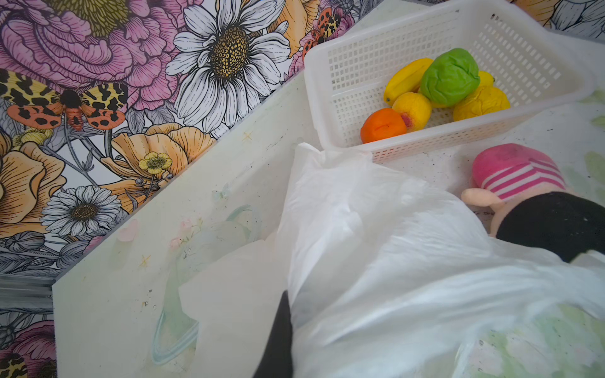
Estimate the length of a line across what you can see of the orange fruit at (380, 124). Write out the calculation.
Physical size ≈ 6.8 cm
Edges: (361, 129), (402, 119)
Size in pixels = √((402 - 361)² + (129 - 119)²) = 42 px
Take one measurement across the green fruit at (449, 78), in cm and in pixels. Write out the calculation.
Physical size ≈ 7.1 cm
Edges: (435, 59), (464, 98)
Size in pixels = √((464 - 435)² + (98 - 59)²) = 49 px
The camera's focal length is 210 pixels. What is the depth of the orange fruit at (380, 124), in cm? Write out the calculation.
Depth = focal length × physical size / size in pixels = 210 × 6.8 / 42 = 34.0 cm
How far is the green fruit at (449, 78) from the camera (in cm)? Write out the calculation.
Depth = focal length × physical size / size in pixels = 210 × 7.1 / 49 = 30.4 cm
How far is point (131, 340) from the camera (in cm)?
37.0
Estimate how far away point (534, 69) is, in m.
0.32
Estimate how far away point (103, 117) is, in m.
0.39
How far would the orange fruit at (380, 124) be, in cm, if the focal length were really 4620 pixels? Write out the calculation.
Depth = focal length × physical size / size in pixels = 4620 × 6.8 / 42 = 748.0 cm
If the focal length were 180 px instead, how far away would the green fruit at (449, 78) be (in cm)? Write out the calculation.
Depth = focal length × physical size / size in pixels = 180 × 7.1 / 49 = 26.1 cm
